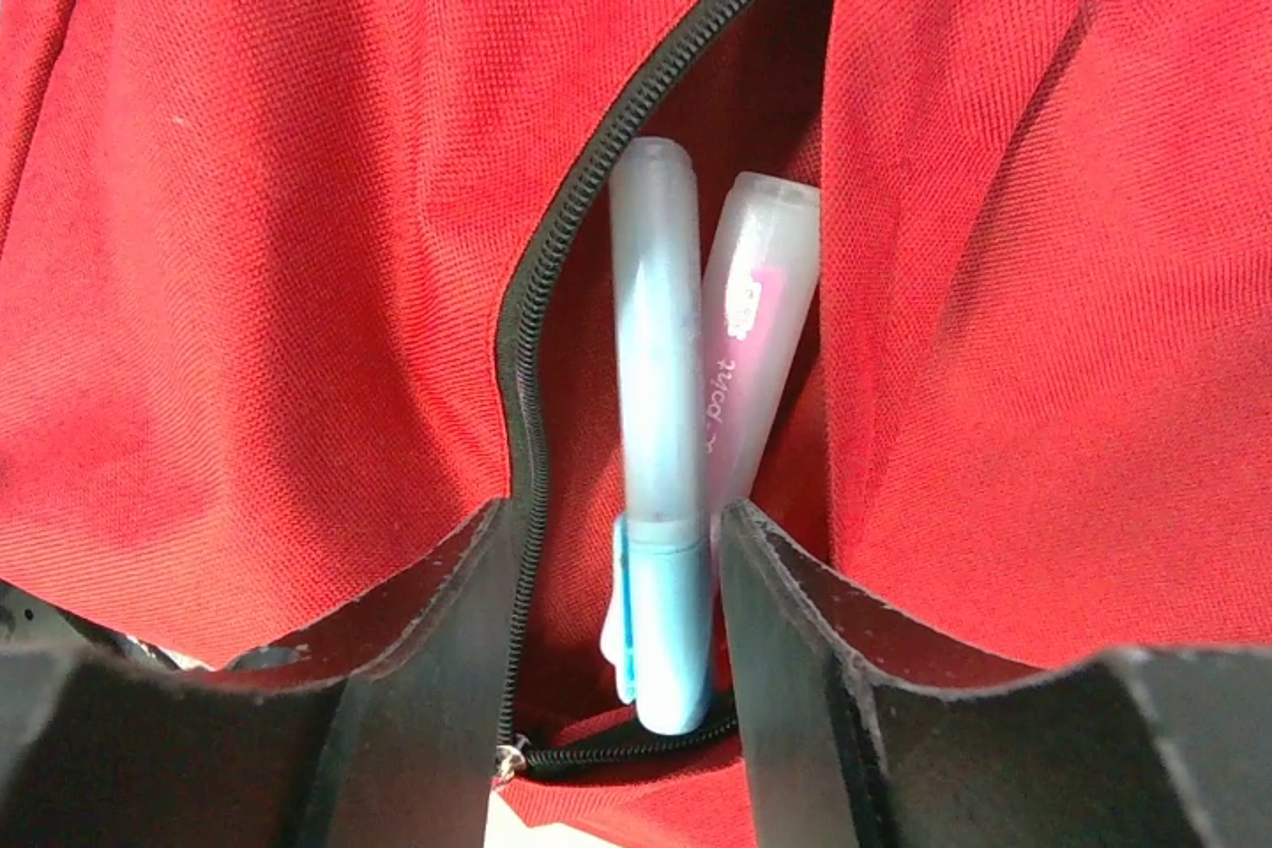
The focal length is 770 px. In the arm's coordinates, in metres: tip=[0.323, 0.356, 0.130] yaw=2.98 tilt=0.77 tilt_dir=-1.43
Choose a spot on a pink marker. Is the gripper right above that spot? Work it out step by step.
Pink marker: at (764, 257)
Spot straight below the gripper: (629, 502)
Gap right in the picture ~ 0.024 m
Gap up in the picture ~ 0.051 m
Picture right, in the arm's axes = (cos(yaw), sin(yaw)) = (cos(2.98), sin(2.98)) = (-0.987, 0.161)
Picture up, in the arm's axes = (-sin(yaw), cos(yaw)) = (-0.161, -0.987)
Move = gap right * picture right + gap up * picture up = 0.024 * (-0.987, 0.161) + 0.051 * (-0.161, -0.987) = (-0.032, -0.046) m
Target = tip + move = (0.323, 0.356) + (-0.032, -0.046) = (0.291, 0.310) m
Distance to move = sqrt((-0.032)**2 + (-0.046)**2) = 0.056 m
Lined up (within 0.02 m)? 0.056 >= 0.02, so no
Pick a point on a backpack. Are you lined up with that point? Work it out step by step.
Backpack: at (280, 336)
Spot straight below the gripper: (629, 502)
Gap right in the picture ~ -0.060 m
Gap up in the picture ~ 0.035 m
Picture right, in the arm's axes = (cos(yaw), sin(yaw)) = (cos(2.98), sin(2.98)) = (-0.987, 0.161)
Picture up, in the arm's axes = (-sin(yaw), cos(yaw)) = (-0.161, -0.987)
Move = gap right * picture right + gap up * picture up = -0.060 * (-0.987, 0.161) + 0.035 * (-0.161, -0.987) = (0.054, -0.044) m
Target = tip + move = (0.323, 0.356) + (0.054, -0.044) = (0.377, 0.312) m
Distance to move = sqrt(0.054**2 + (-0.044)**2) = 0.070 m
Lined up (within 0.02 m)? 0.070 >= 0.02, so no
